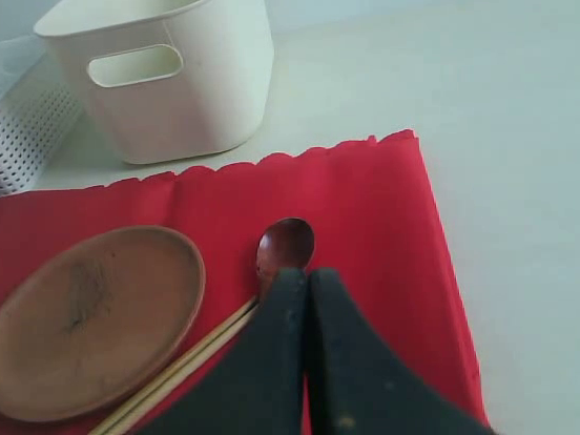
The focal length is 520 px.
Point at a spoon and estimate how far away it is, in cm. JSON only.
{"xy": [288, 241], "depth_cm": 35.9}
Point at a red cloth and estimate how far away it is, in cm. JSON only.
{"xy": [363, 192], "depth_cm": 39.0}
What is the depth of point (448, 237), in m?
0.346
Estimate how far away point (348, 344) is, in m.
0.084
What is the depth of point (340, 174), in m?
0.413
